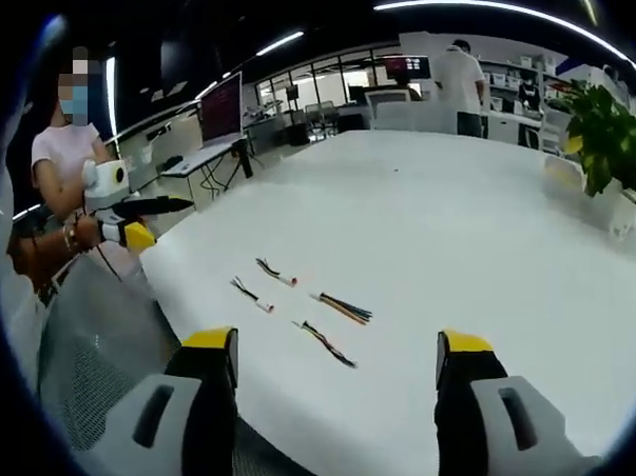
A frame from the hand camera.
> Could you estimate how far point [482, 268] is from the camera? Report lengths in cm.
About 23.4 centimeters
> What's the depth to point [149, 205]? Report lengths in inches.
About 11.1 inches
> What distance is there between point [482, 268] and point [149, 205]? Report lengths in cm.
About 50.2 centimeters
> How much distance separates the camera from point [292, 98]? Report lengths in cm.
About 422.4 centimeters
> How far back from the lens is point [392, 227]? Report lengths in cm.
About 34.9 centimeters
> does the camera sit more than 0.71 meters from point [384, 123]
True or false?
True
